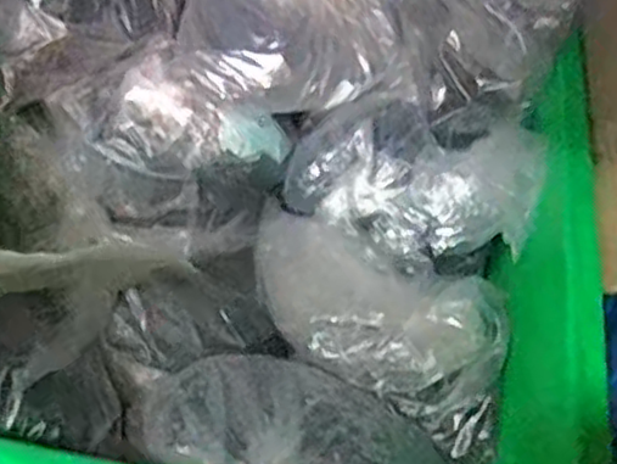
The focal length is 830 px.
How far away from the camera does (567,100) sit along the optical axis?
19.76 inches

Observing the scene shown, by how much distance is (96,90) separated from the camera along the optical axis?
0.575 meters

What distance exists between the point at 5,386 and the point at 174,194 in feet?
0.638

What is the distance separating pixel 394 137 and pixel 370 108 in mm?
38

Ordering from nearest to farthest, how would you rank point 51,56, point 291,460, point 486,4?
point 291,460 → point 486,4 → point 51,56

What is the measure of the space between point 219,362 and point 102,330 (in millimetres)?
74

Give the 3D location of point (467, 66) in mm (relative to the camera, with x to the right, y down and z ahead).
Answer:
(102, -106, 529)

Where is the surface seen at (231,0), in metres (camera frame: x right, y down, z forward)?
(-0.052, -0.158, 0.564)

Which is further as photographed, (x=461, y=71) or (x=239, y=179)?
(x=239, y=179)

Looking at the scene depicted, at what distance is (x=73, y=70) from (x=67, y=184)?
0.080 meters

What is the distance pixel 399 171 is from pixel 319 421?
0.188 m

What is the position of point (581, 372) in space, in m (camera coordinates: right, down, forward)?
(0.123, 0.063, 0.379)

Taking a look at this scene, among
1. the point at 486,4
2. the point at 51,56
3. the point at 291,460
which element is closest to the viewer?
the point at 291,460

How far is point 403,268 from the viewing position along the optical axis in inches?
22.76

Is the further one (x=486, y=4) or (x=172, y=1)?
(x=172, y=1)

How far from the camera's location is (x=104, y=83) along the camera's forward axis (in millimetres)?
577

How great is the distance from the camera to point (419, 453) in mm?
491

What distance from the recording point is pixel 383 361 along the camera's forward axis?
0.510m

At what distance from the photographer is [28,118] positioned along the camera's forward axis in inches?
22.19

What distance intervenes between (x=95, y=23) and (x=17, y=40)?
51mm

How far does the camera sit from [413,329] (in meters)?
0.502

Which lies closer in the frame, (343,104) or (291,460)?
(291,460)

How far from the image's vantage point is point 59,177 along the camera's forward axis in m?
0.560
